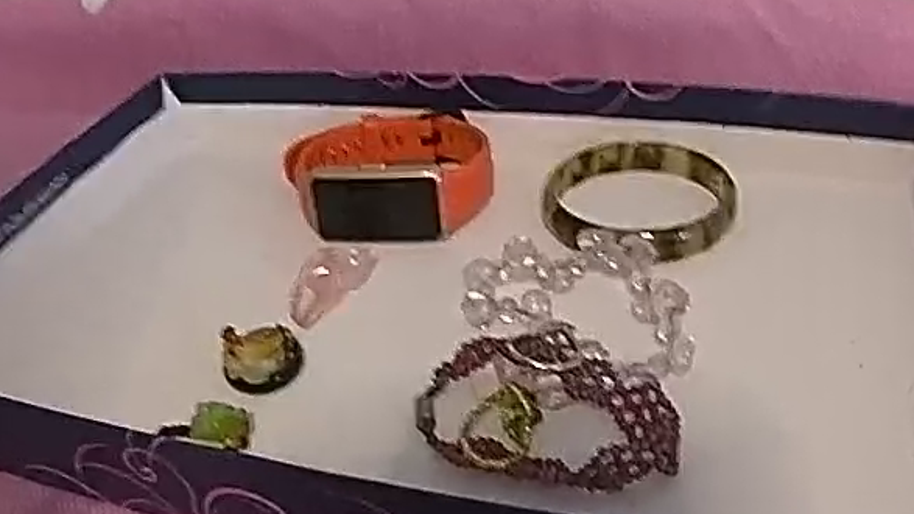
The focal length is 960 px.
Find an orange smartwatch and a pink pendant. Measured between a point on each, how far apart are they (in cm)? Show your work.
Orange smartwatch: pixel (385, 176), depth ≈ 28.8 cm
Pink pendant: pixel (332, 274), depth ≈ 28.3 cm
Gap across the image ≈ 3.4 cm
Depth gap = 28.8 - 28.3 = 0.5 cm
Distance = √(gap across the image² + depth gap²) = √(3.4² + 0.5²) = 3.4 cm
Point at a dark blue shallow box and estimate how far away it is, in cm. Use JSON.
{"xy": [843, 401], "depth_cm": 21.9}
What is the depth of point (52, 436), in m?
0.213
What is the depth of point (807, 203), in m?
0.289
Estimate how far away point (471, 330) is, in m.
0.260
